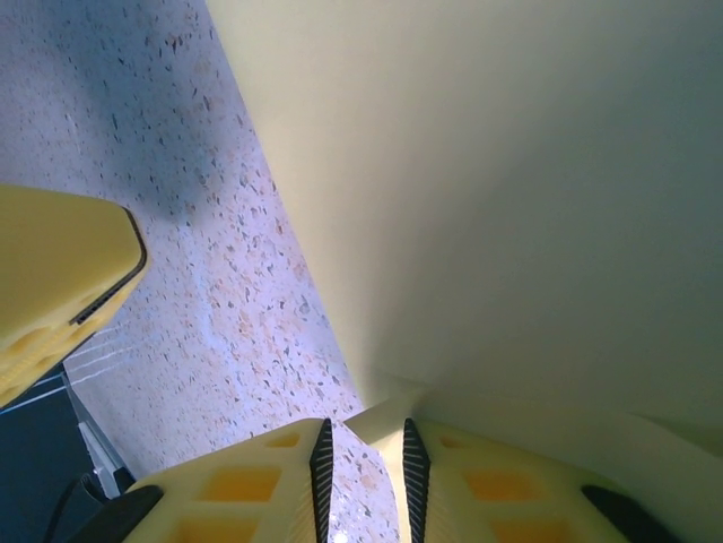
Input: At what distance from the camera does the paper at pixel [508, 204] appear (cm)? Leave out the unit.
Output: 6
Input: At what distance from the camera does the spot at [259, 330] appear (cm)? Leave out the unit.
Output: 13
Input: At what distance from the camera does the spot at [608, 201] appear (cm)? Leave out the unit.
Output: 5
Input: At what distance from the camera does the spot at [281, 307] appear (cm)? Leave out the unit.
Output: 12
